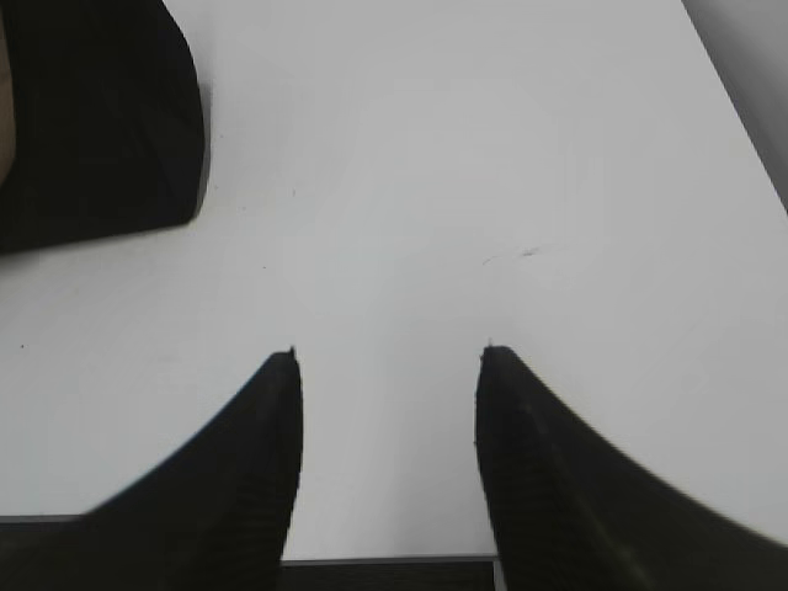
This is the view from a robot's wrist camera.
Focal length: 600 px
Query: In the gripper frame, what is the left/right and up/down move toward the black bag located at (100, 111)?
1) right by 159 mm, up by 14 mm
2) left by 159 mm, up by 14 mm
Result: 2
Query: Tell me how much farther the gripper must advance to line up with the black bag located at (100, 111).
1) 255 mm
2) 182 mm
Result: 1
